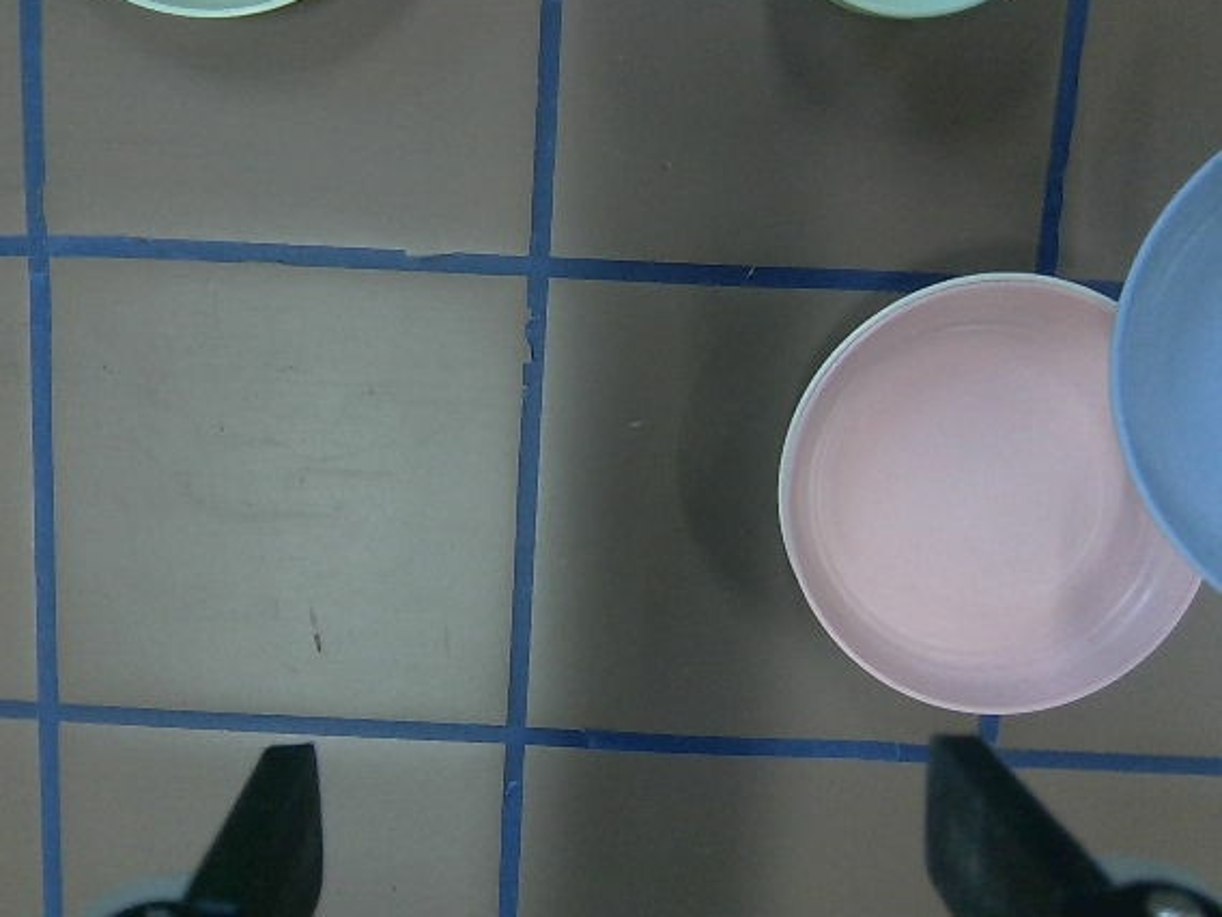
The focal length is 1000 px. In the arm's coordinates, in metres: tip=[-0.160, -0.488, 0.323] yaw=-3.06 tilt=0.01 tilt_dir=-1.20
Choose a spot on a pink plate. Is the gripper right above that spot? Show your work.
Pink plate: at (975, 549)
Spot straight below the gripper: (572, 451)
Offset right in the picture ≈ 0.197 m
Offset up in the picture ≈ -0.052 m
Picture right, in the arm's axes = (cos(yaw), sin(yaw)) = (cos(-3.06), sin(-3.06)) = (-0.997, -0.082)
Picture up, in the arm's axes = (-sin(yaw), cos(yaw)) = (0.082, -0.997)
Move = offset right · picture right + offset up · picture up = 0.197 · (-0.997, -0.082) + (-0.052) · (0.082, -0.997) = (-0.201, 0.036) m
Goal = tip + move = (-0.160, -0.488) + (-0.201, 0.036) = (-0.361, -0.452) m
Length of the move = √((-0.201)² + 0.036²) = 0.204 m
Lined up (within 0.02 m)? 0.204 ≥ 0.02, so no
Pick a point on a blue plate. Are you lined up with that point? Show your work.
Blue plate: at (1167, 341)
Spot straight below the gripper: (572, 451)
Offset right in the picture ≈ 0.245 m
Offset up in the picture ≈ 0.052 m
Picture right, in the arm's axes = (cos(yaw), sin(yaw)) = (cos(-3.06), sin(-3.06)) = (-0.997, -0.082)
Picture up, in the arm's axes = (-sin(yaw), cos(yaw)) = (0.082, -0.997)
Move = offset right · picture right + offset up · picture up = 0.245 · (-0.997, -0.082) + 0.052 · (0.082, -0.997) = (-0.240, -0.072) m
Goal = tip + move = (-0.160, -0.488) + (-0.240, -0.072) = (-0.400, -0.560) m
Length of the move = √((-0.240)² + (-0.072)²) = 0.251 m
Lined up (within 0.02 m)? 0.251 ≥ 0.02, so no
